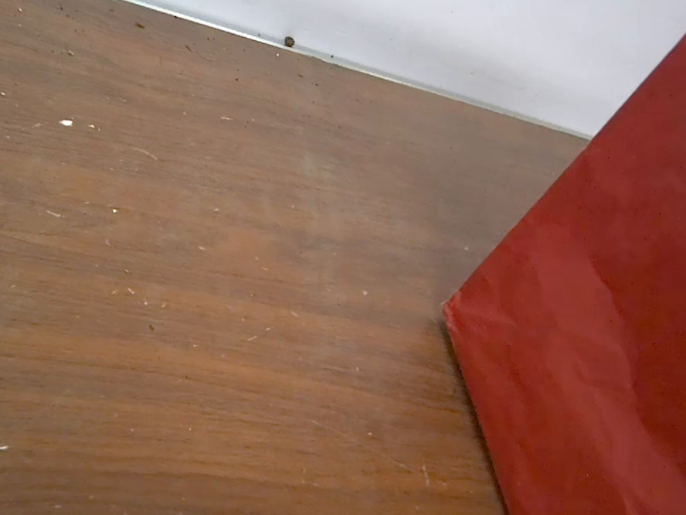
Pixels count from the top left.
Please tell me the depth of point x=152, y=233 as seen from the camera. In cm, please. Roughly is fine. About 25 centimetres
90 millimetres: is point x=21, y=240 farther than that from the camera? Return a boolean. True
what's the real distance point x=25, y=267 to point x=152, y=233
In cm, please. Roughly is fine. About 6 centimetres
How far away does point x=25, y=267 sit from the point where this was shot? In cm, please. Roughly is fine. About 20 centimetres
